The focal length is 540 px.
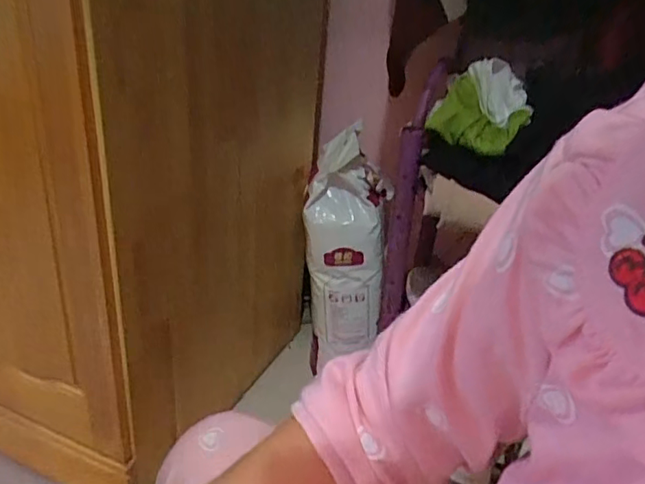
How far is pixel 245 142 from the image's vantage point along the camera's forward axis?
44.46 inches

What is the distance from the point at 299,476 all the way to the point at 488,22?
0.731 meters

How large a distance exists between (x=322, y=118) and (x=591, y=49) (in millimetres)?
573

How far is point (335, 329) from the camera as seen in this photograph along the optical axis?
1126 millimetres

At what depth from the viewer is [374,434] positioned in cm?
33.1

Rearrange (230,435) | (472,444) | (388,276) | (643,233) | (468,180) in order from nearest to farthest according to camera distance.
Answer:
(643,233)
(472,444)
(230,435)
(468,180)
(388,276)

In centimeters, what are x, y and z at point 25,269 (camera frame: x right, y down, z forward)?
(-43.8, 4.0, 80.3)

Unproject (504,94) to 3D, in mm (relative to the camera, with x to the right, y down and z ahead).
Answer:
(263, -213, 784)

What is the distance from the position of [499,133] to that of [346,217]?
387mm

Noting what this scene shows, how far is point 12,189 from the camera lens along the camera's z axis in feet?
2.456

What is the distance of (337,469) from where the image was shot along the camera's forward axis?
1.090 ft

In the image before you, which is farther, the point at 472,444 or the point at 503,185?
the point at 503,185

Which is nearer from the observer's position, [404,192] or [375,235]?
[404,192]

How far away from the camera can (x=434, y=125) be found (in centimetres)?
72.8

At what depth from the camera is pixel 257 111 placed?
1.032 meters

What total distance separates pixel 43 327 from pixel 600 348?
816 mm

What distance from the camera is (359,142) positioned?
1095mm

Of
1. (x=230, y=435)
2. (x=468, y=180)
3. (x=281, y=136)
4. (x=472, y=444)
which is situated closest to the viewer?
(x=472, y=444)

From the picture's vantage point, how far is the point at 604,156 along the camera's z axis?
0.778 ft

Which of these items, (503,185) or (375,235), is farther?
(375,235)

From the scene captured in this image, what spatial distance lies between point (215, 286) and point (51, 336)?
0.447 m

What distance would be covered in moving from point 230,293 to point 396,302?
54.0cm

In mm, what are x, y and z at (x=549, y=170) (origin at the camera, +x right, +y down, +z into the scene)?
(107, -34, 255)
